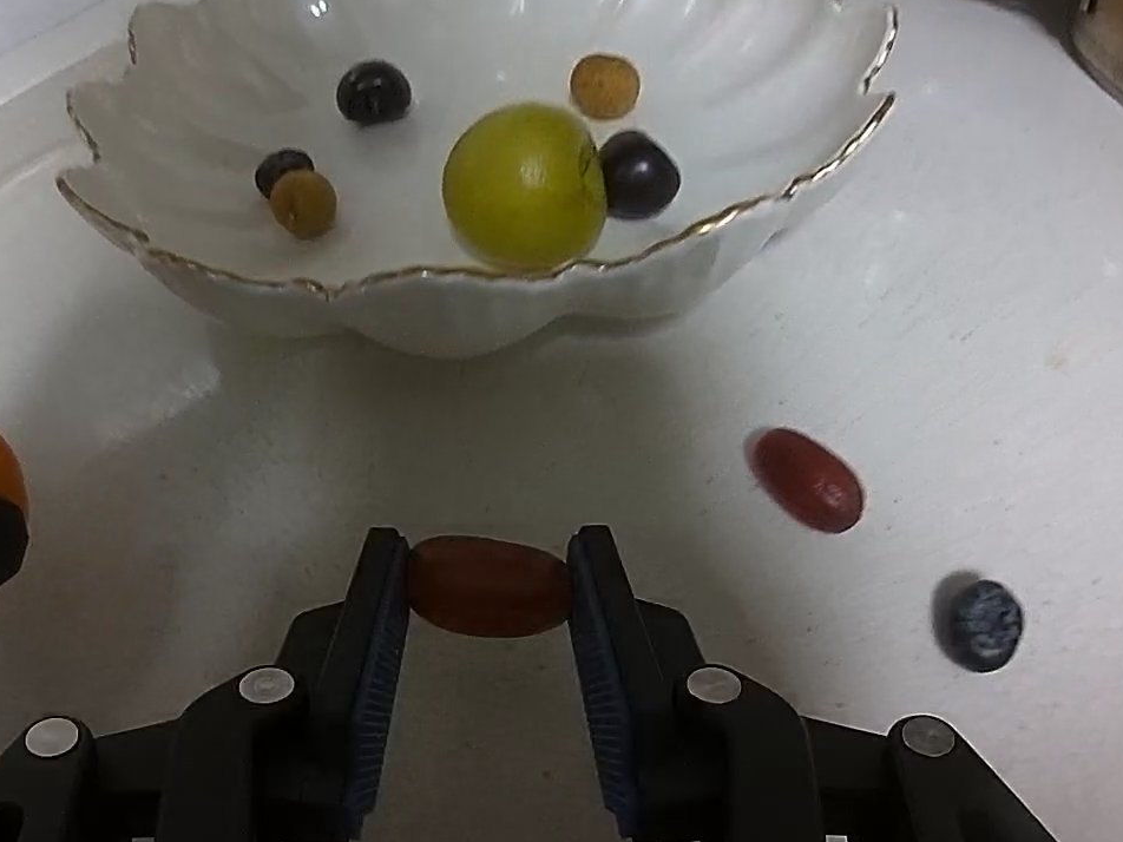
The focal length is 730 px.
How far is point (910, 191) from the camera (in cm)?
23.7
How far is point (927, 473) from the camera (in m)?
0.169
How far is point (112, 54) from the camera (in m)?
0.325
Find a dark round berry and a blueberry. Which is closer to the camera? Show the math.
Dark round berry: pixel (374, 92), depth ≈ 27.0 cm
Blueberry: pixel (984, 613), depth ≈ 13.2 cm
Depths: 13.2 < 27.0
Closer to the camera: blueberry
